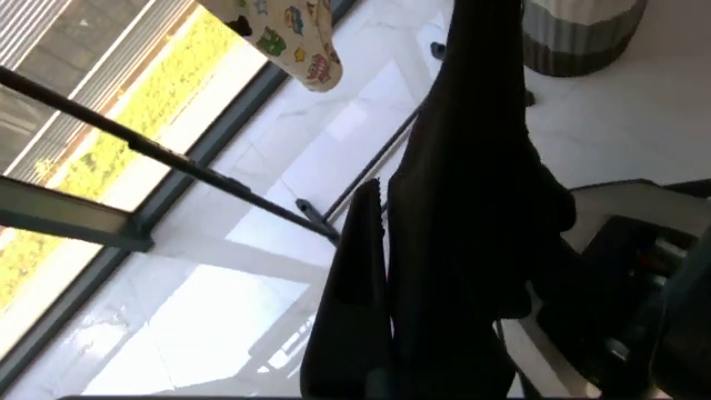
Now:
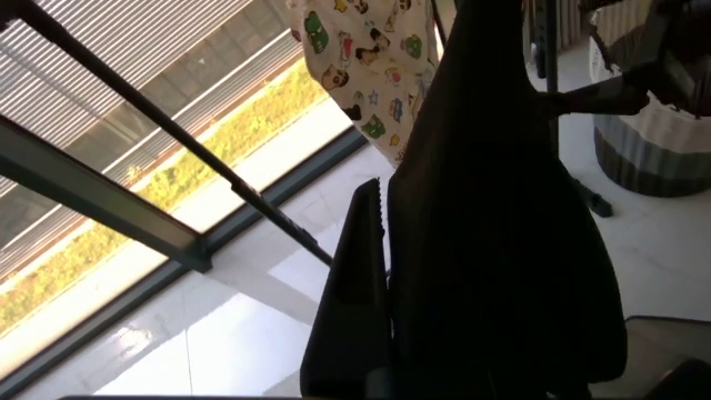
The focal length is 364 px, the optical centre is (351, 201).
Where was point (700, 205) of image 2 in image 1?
[615, 80]
